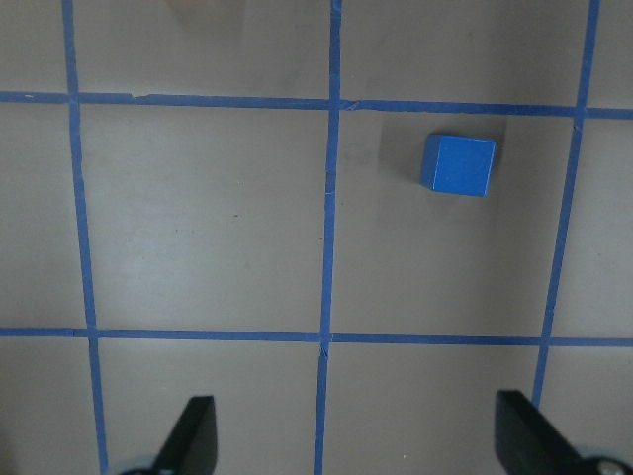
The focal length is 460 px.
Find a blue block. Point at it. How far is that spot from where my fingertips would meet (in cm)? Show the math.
Where the fingertips would meet: at (352, 403), depth ≈ 16.0 cm
Blue block: at (458, 162), depth ≈ 40.4 cm
Forward = object depth − fingertip depth = 40.4 − 16.0 = 24.4 cm
Right of the fingertips ≈ 11.1 cm
Down from the fingertips ≈ -12.3 cm
Distance = √(forward² + right² + down²) = √(24.4² + 11.1² + (-12.3)²) = 29.5 cm
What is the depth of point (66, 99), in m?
0.433
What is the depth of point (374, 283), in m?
0.481
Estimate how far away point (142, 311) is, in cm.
48.3
